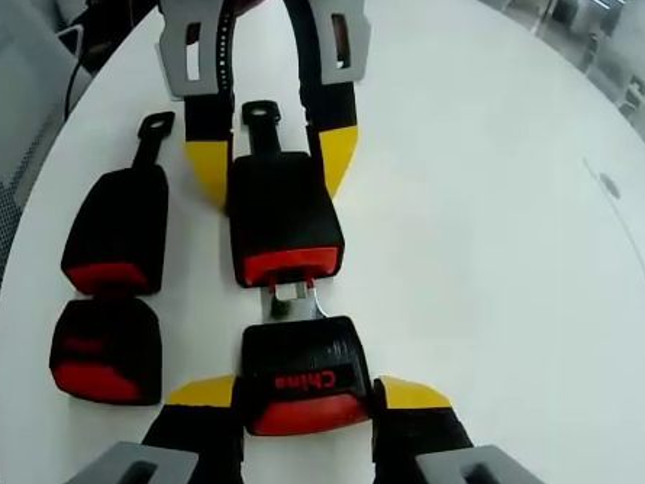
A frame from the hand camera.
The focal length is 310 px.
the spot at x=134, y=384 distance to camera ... 94mm.
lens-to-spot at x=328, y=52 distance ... 125mm.
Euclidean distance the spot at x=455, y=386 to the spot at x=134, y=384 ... 147mm.
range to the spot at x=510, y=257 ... 182mm.
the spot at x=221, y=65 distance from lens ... 115mm.
